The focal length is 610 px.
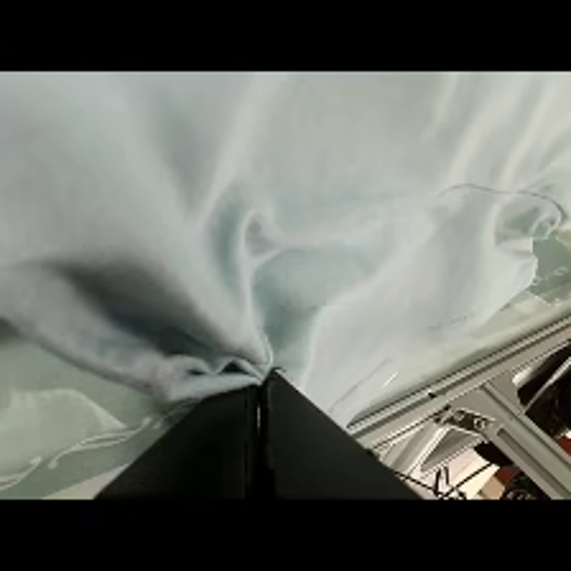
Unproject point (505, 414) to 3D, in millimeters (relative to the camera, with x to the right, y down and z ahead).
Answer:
(149, 74, 381)

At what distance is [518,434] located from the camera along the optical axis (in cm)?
37.1

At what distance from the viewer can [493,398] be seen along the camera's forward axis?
0.389 meters

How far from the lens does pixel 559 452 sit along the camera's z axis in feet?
1.187

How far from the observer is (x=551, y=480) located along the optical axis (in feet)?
1.162

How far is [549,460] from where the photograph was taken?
0.358 m

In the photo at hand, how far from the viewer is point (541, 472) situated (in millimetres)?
358

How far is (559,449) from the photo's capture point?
365 millimetres

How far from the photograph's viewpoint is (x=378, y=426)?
1.141ft

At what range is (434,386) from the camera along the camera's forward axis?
15.00 inches
